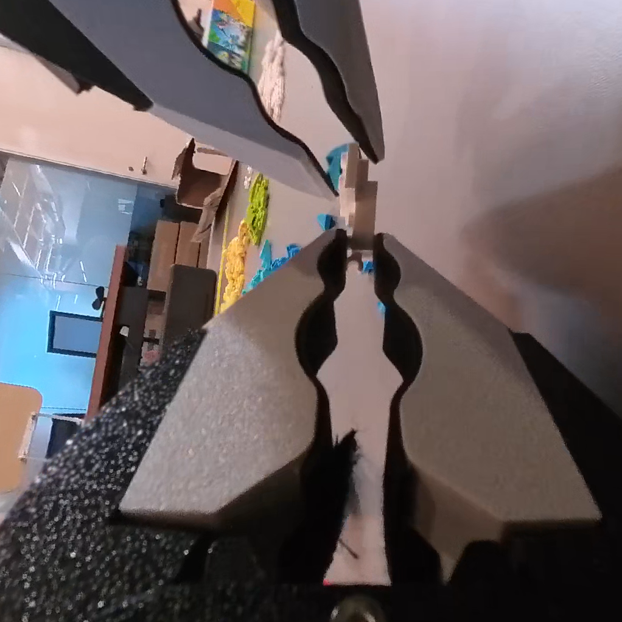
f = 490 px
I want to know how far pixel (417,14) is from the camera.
About 20.0 centimeters from the camera.

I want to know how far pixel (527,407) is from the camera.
About 7.7 centimeters from the camera.

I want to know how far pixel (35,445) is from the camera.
About 175.3 centimeters from the camera.

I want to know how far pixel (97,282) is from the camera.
About 399.5 centimeters from the camera.

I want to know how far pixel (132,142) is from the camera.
About 431.0 centimeters from the camera.

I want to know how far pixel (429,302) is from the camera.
About 10.2 centimeters from the camera.

